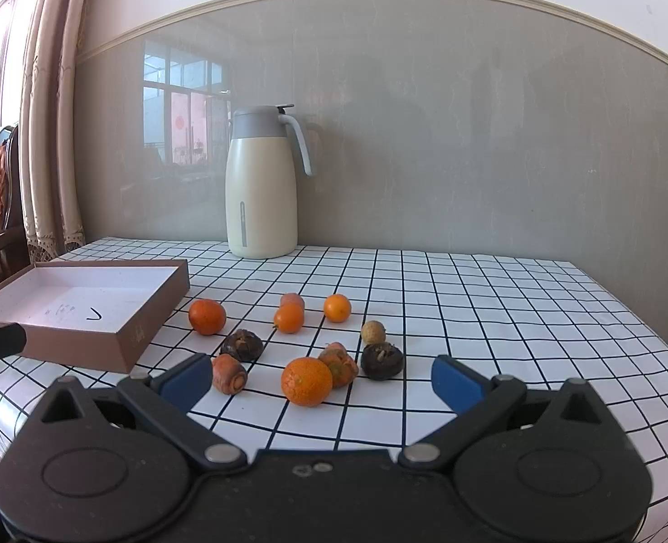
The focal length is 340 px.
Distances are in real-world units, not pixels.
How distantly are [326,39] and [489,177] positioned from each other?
0.425 meters

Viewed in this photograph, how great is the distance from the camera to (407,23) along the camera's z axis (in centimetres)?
52.3

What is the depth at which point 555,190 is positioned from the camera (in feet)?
1.889

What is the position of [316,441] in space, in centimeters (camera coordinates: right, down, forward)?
(-1.2, 12.3, 22.3)

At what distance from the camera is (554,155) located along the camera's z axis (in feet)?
1.818

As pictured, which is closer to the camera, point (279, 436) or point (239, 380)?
point (279, 436)

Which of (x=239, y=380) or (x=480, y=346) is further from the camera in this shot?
(x=480, y=346)

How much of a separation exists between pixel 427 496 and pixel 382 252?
23.98 inches

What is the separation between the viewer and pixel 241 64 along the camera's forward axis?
60.2 centimetres

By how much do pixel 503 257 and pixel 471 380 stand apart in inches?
23.95

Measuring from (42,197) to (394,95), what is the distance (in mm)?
912

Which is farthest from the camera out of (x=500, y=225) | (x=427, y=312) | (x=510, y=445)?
(x=500, y=225)

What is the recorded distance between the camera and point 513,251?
24.94 inches

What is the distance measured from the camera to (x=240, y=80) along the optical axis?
61.5 centimetres

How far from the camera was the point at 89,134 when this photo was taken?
70.8cm

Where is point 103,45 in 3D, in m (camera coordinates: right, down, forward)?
(-0.639, -0.642, 0.618)

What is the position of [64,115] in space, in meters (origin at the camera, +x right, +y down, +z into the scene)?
(-0.720, -0.425, 0.617)

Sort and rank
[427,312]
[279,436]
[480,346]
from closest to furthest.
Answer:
1. [279,436]
2. [480,346]
3. [427,312]

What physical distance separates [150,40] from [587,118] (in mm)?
1027

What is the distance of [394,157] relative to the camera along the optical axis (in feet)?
2.035

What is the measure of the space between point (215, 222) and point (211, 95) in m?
0.290

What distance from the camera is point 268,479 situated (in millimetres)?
50

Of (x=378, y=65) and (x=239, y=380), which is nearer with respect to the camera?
(x=239, y=380)
